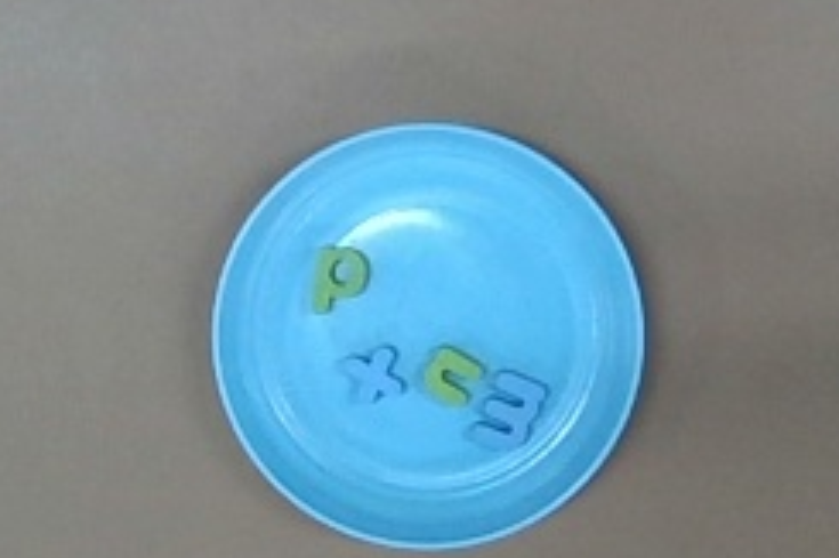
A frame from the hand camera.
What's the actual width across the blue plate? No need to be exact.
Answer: 20cm.
